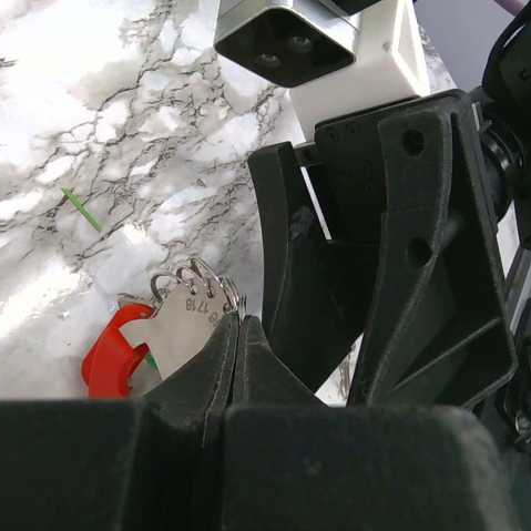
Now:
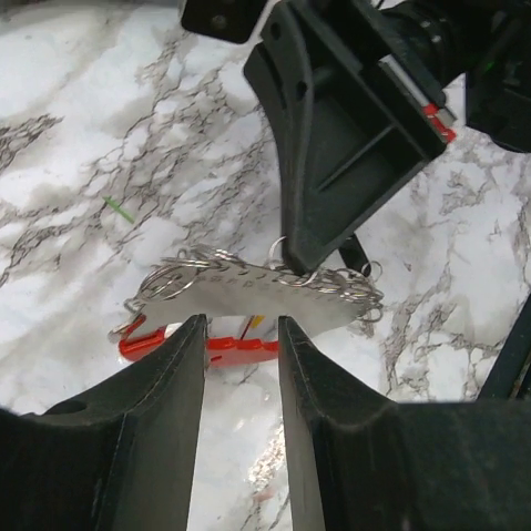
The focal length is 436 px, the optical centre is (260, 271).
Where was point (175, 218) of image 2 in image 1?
[153, 233]
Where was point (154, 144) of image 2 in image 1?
[136, 128]
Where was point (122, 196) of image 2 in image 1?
[88, 192]
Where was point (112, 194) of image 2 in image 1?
[75, 186]
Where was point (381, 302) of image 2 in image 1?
hidden
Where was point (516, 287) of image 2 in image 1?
hidden
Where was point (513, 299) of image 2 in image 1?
hidden
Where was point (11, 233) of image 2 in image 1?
out of view
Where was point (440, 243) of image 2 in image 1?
hidden
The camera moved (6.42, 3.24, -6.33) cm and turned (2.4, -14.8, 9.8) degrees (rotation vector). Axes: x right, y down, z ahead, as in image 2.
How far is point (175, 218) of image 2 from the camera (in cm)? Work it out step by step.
Match in image 1: (153, 233)
Lens distortion: small
Corrected for the turn = (153, 233) rotated by (-2.4, 14.8, -9.8) degrees = (264, 261)
Disparity in x = 264 - 175 = 89 px
Pixels from centre = 264 - 260 = 4 px
Depth = (focal length * move right - pixels from centre * move ahead) / disparity = (436 * 6.42 - 4 * (-6.33)) / 89 = (2799.12 - (-25.32)) / 89 = 2824.44 / 89 = 31.7 cm
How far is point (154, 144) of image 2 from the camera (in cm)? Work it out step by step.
Match in image 1: (136, 128)
Lens distortion: small
Corrected for the turn = (136, 128) rotated by (-2.4, 14.8, -9.8) degrees = (233, 166)
Disparity in x = 233 - 154 = 79 px
Pixels from centre = 233 - 260 = -27 px
Depth = (focal length * move right - pixels from centre * move ahead) / disparity = (436 * 6.42 - (-27) * (-6.33)) / 79 = (2799.12 - 170.91) / 79 = 2628.21 / 79 = 33.3 cm
